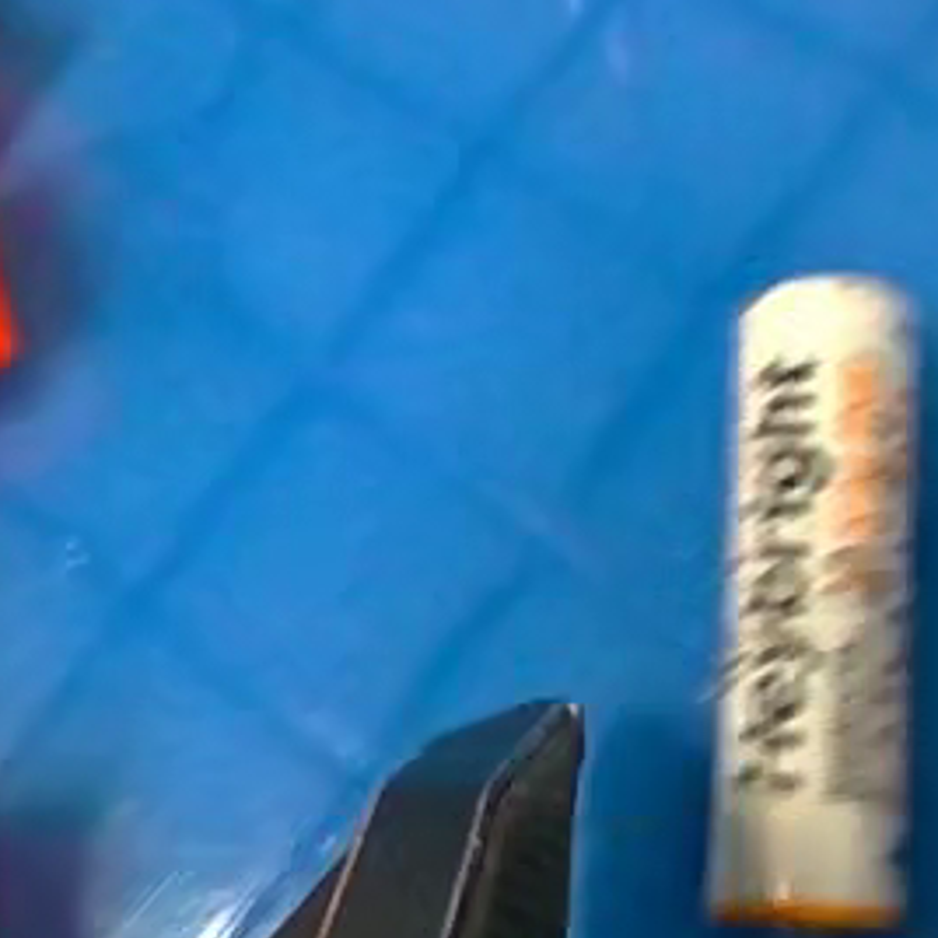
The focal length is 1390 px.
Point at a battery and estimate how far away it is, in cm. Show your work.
Location: (817, 603)
Endpoints: (727, 598), (912, 608)
Apparent size = √((912 − 727)² + (608 − 598)²) = 185 px
Real size ≈ 1.5 cm
Distance = focal length × real size / apparent size = 1390 × 1.5 / 185 = 11.3 cm
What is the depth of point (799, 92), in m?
0.14
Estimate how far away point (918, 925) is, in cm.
10.8
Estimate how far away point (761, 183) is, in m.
0.13
